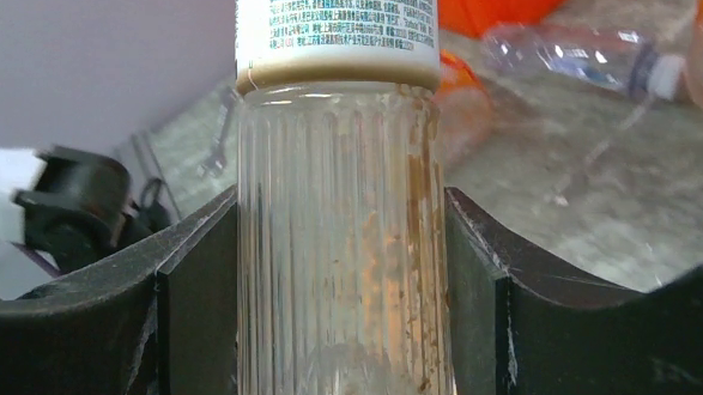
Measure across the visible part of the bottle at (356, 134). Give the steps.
Real size: about 4.7 cm
Endpoints: (239, 135), (439, 134)
Size in pixels = sqrt((439 - 239)^2 + (135 - 134)^2) = 200 px
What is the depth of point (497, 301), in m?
0.078
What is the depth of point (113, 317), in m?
0.066
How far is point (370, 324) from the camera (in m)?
0.106
